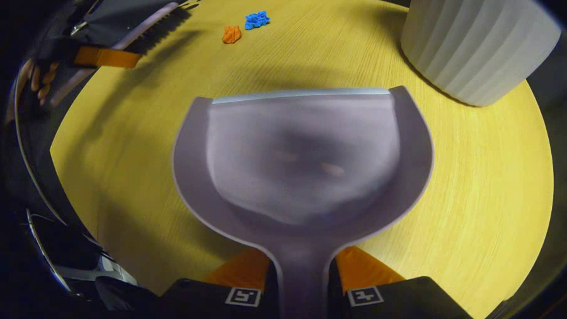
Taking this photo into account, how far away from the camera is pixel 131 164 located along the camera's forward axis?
20.5 cm

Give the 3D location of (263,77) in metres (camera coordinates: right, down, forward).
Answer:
(-0.025, -0.107, 0.215)

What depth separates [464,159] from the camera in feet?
0.480

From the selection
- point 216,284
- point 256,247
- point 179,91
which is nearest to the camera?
point 216,284

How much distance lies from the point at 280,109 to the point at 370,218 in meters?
0.124

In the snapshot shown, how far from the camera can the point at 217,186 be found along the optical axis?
16.5 cm

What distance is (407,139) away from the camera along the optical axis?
0.455 ft

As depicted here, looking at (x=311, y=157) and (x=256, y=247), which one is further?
(x=311, y=157)

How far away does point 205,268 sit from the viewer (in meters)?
0.153

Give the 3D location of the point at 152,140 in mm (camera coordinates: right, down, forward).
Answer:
(-163, -24, 211)

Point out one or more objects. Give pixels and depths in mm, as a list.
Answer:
- orange scrap [231, 34]: 239 mm
- blue scrap [257, 19]: 250 mm
- lilac dustpan [301, 158]: 162 mm

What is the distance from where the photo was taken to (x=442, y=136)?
15.9 centimetres

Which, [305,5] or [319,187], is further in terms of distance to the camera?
[305,5]

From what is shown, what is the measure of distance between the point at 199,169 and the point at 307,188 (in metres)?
0.092

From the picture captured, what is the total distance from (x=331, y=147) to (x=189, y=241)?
0.541ft

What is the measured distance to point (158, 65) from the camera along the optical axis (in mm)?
268

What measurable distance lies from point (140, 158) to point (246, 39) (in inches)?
9.46

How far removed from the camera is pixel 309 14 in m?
0.259
